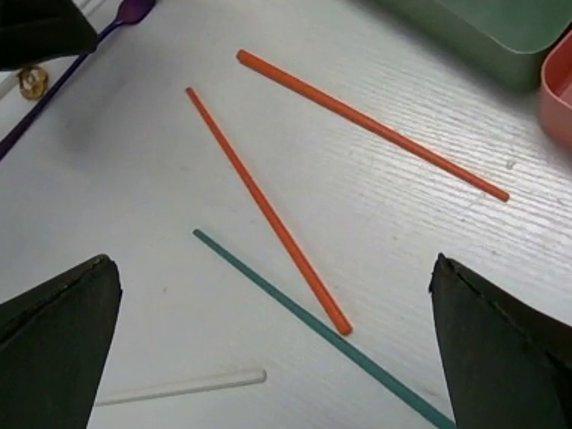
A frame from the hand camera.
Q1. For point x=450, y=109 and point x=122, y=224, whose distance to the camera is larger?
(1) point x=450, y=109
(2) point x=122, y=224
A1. 2

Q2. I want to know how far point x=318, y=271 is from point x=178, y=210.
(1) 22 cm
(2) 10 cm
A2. 2

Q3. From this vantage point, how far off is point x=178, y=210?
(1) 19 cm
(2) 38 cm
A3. 2

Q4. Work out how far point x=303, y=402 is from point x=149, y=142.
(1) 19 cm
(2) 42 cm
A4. 1

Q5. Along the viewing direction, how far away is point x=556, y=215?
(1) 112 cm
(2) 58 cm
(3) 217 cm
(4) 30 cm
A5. 4

